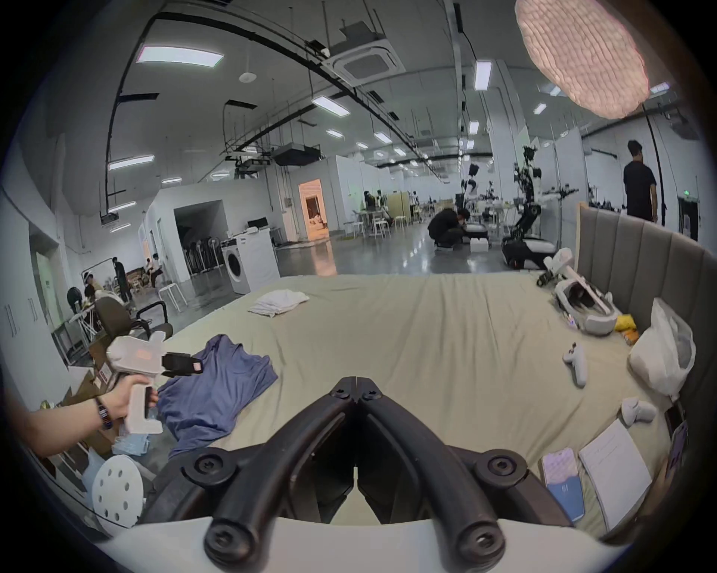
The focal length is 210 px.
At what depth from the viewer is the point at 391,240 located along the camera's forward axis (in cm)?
513.7

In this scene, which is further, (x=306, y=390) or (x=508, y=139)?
(x=508, y=139)

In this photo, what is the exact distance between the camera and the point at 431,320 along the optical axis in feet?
2.192

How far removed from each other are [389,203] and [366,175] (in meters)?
1.410

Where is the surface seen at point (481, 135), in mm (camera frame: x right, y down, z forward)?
(4252, -5258, 5291)

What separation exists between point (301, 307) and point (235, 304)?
0.501 m

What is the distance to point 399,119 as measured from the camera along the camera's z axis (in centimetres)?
626.7

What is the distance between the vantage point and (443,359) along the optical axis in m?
0.486

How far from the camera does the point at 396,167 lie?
255.11 inches

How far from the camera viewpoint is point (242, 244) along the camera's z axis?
2.465 meters

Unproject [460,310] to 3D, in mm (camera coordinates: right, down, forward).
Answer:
(356, 82, 685)

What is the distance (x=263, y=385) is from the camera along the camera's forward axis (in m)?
0.480

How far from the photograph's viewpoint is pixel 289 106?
5148 mm

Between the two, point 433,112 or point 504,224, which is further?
point 433,112

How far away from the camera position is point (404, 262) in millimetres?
3208

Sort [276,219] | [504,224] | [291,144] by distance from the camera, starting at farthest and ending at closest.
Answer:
[276,219] > [291,144] > [504,224]

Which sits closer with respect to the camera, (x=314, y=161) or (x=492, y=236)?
(x=492, y=236)

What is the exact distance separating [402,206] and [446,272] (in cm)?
475.2

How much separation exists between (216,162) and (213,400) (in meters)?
9.105

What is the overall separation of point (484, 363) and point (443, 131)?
337.11 inches

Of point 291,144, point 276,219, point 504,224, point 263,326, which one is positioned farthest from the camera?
point 276,219

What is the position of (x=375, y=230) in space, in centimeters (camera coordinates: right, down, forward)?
(47.1, -162.4, 598.6)

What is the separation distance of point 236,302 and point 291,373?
85.5 cm
